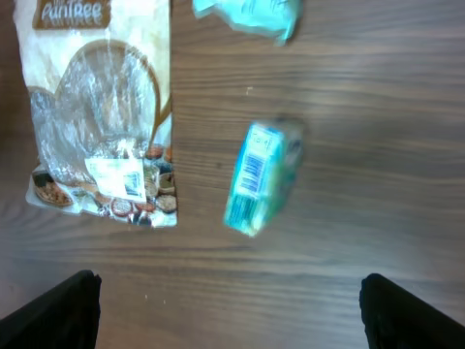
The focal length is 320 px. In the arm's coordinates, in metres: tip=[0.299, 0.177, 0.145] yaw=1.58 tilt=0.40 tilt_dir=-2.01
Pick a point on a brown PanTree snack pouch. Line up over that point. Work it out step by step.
Brown PanTree snack pouch: pixel (93, 42)
Where the gripper would land: (314, 170)
Error right in the image ≈ -0.175 m
Error up in the image ≈ 0.095 m
Image right, in the arm's axes = (cos(yaw), sin(yaw)) = (cos(1.58), sin(1.58)) = (-0.009, 1.000)
Image up, in the arm's axes = (-sin(yaw), cos(yaw)) = (-1.000, -0.009)
Move = error right × image right + error up × image up = -0.175 × (-0.009, 1.000) + 0.095 × (-1.000, -0.009) = (-0.093, -0.176) m
New position = tip + move = (0.299, 0.177) + (-0.093, -0.176) = (0.206, 0.001) m
Distance to move = √((-0.093)² + (-0.176)²) = 0.199 m
Lined up to begin with (within 0.02 m)? 0.199 ≥ 0.02, so no
